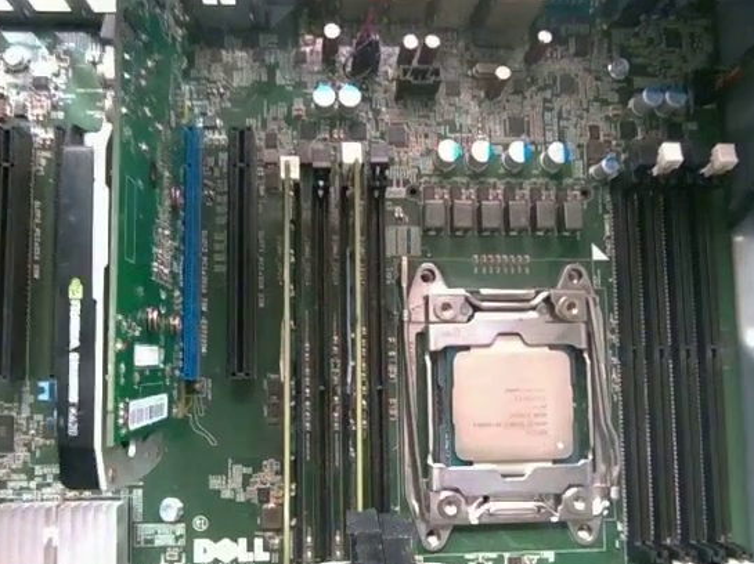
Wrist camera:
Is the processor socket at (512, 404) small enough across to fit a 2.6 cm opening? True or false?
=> false
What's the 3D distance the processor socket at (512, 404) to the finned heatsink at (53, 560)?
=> I get 16.5 cm.
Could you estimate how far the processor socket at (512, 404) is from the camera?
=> Somewhere near 19.4 cm.
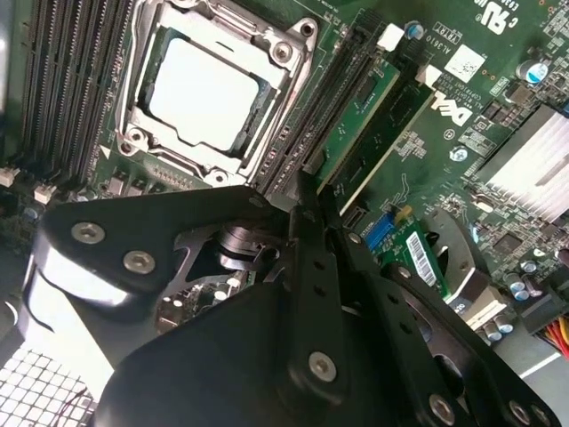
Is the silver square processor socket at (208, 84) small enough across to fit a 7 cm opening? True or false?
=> true
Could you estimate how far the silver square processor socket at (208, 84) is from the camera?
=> Somewhere near 15.8 cm.
